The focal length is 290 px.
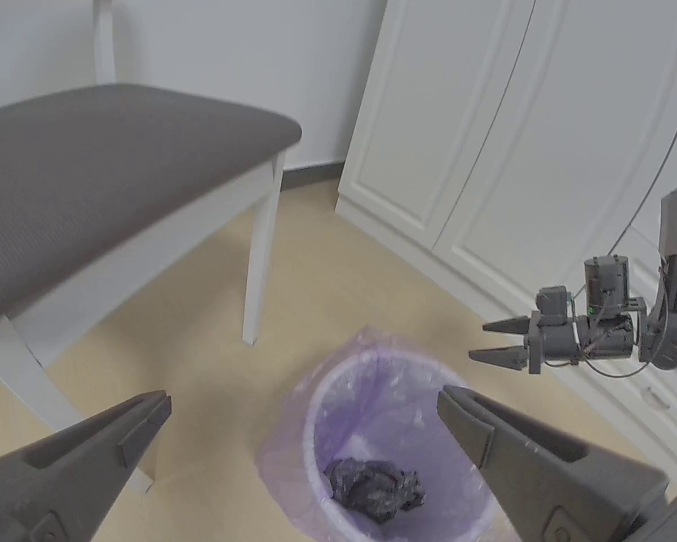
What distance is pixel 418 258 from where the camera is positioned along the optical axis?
92.6cm

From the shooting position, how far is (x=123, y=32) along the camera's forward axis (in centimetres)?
39.4

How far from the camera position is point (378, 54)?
728 mm

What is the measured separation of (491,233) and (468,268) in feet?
0.404

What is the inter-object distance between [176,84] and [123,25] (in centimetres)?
19.6

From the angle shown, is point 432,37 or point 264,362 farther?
point 432,37

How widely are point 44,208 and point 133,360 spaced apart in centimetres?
47.1

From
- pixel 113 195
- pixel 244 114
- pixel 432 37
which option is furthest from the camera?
pixel 432 37

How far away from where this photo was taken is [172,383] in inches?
17.83

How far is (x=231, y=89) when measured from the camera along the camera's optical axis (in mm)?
687

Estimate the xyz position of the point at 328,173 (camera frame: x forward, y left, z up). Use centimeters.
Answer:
(124.5, 3.9, 42.8)

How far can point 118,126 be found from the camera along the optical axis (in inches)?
7.43

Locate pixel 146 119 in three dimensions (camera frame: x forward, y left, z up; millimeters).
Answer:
(212, 175, 141)

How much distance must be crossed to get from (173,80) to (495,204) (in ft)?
2.848

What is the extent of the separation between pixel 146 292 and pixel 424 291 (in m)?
0.750

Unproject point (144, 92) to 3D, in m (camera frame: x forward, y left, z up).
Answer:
(0.294, 0.255, 0.239)

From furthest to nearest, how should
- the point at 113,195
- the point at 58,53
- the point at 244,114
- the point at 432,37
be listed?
the point at 432,37 > the point at 58,53 > the point at 244,114 > the point at 113,195

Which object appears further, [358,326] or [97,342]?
[358,326]

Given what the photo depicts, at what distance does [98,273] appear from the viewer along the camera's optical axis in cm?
14.2

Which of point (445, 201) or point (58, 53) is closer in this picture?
point (58, 53)

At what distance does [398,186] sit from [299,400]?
0.732 meters

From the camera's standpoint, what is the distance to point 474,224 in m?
0.761

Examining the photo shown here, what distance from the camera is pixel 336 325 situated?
0.678 meters
